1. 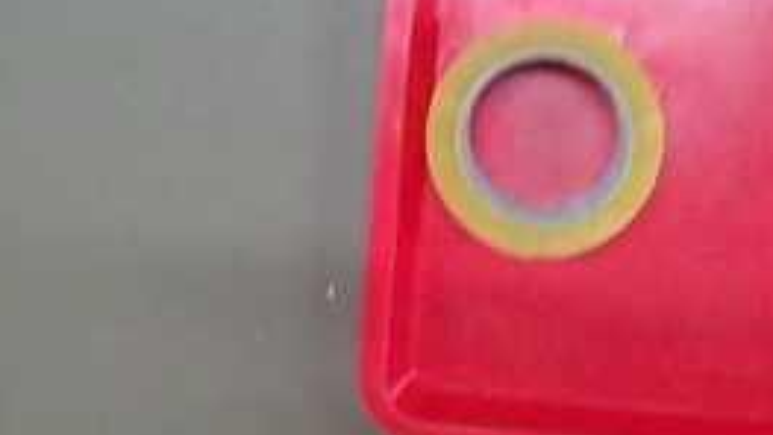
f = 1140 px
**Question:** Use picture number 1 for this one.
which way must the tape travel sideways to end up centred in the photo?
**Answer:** left

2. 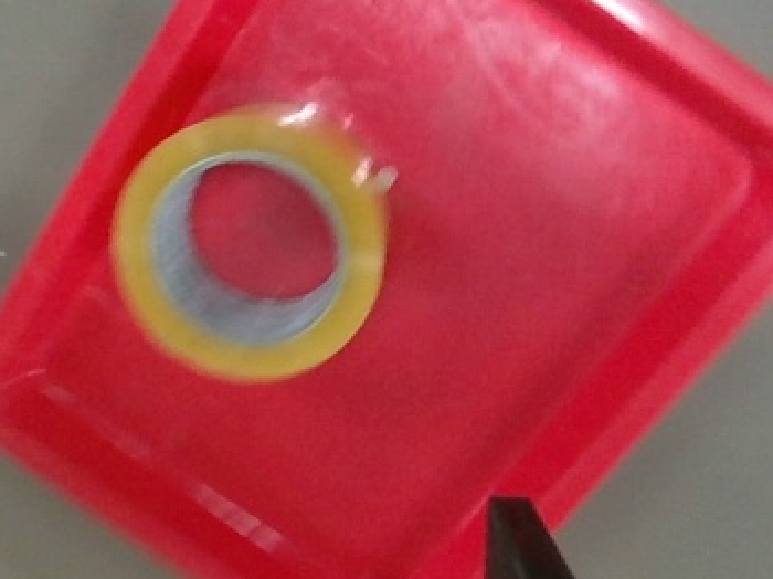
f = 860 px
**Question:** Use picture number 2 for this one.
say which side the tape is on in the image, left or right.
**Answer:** left

